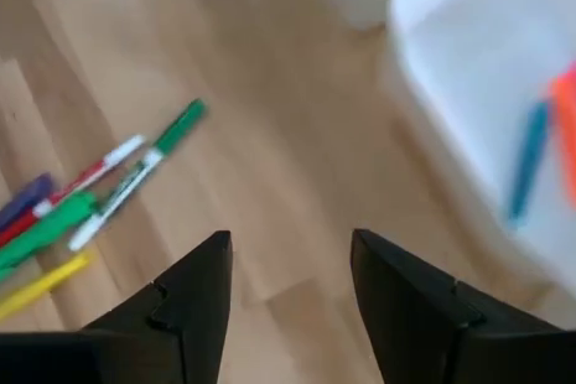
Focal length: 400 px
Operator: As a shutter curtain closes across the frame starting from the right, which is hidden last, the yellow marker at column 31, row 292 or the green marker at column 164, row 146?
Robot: the yellow marker
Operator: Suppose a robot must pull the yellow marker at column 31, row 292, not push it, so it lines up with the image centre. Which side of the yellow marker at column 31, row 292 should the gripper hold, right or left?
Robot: right
